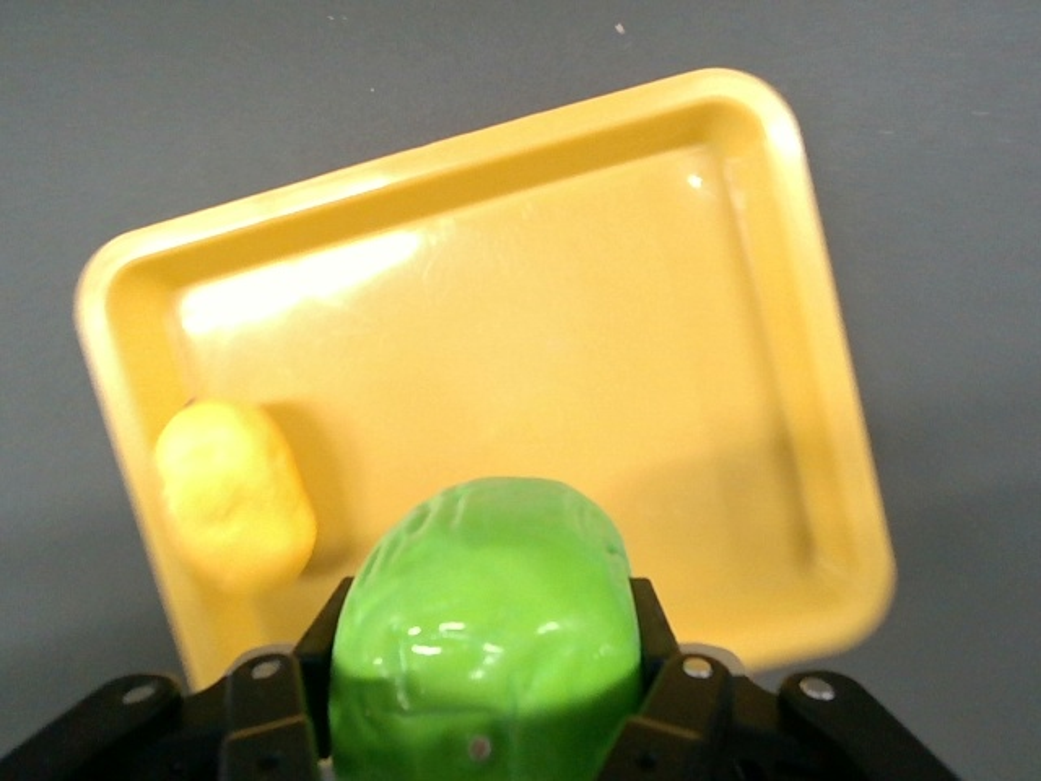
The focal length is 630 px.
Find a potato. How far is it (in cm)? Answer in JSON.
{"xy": [238, 492], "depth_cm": 26.8}
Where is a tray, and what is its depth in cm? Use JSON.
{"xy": [783, 342], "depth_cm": 28.6}
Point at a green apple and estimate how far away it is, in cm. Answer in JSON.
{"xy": [485, 633], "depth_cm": 10.1}
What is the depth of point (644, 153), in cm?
29.3
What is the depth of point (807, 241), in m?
0.271
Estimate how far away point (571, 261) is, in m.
0.297
